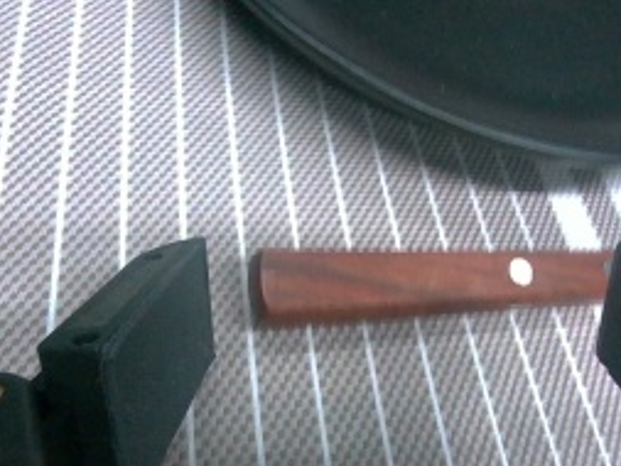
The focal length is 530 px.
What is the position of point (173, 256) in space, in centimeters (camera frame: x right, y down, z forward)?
(-2.1, 0.4, 8.6)

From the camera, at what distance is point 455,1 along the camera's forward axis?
17.8cm

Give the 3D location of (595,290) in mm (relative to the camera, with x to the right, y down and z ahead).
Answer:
(74, 15, 131)

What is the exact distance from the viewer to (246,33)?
0.160 meters

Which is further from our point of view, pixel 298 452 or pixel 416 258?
pixel 416 258

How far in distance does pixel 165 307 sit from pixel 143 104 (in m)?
0.079

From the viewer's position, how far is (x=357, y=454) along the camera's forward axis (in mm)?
104

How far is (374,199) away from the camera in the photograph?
0.137 metres

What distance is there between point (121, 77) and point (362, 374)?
97 millimetres

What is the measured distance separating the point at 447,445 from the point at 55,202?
9.9cm

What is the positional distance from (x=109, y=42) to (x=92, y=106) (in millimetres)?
23

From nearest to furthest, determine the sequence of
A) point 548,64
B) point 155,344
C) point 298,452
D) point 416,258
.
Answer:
point 155,344, point 298,452, point 416,258, point 548,64

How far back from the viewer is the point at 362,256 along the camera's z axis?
0.398 ft

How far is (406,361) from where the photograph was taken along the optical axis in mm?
116

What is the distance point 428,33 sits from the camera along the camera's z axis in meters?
0.167

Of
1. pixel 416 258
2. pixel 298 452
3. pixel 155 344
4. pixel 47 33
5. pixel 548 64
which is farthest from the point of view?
pixel 548 64

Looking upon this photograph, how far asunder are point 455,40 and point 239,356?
0.121 m

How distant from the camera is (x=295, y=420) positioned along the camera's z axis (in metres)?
0.105

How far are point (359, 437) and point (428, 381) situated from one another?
0.020 meters

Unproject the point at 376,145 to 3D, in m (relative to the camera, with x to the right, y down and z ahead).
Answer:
(0.019, -0.024, 0.147)

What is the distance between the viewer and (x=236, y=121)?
14.2cm

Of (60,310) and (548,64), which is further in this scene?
(548,64)
